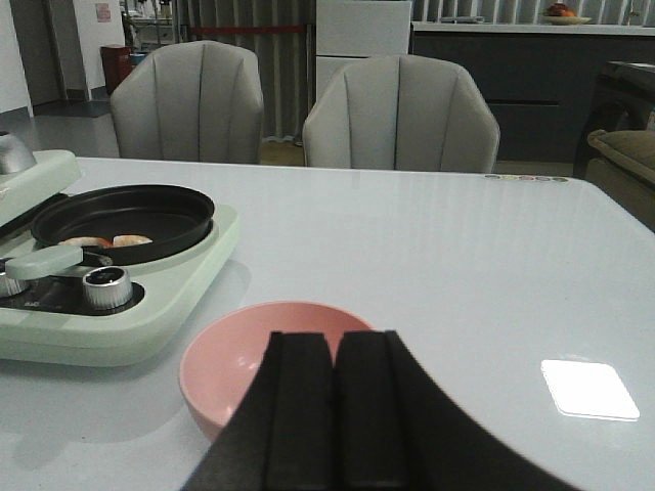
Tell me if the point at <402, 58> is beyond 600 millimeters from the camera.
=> yes
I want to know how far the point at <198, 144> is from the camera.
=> 164.5 centimeters or so.
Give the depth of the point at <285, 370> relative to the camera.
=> That's 9.7 centimeters.
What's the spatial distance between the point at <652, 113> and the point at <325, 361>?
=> Roughly 187.0 centimeters in a straight line.
